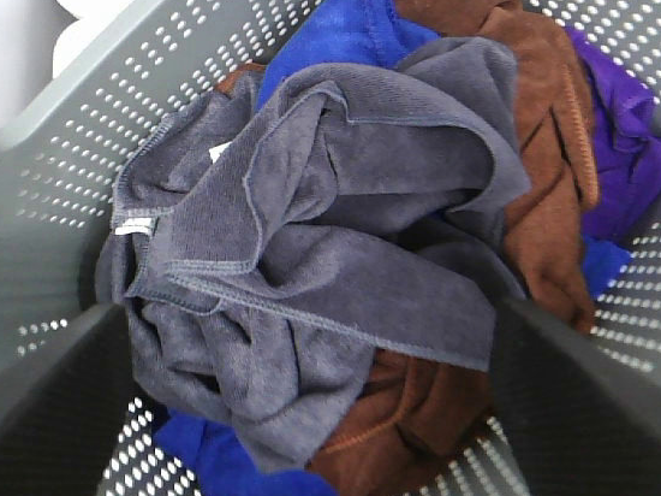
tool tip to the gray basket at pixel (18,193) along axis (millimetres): 169
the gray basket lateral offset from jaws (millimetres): left 137
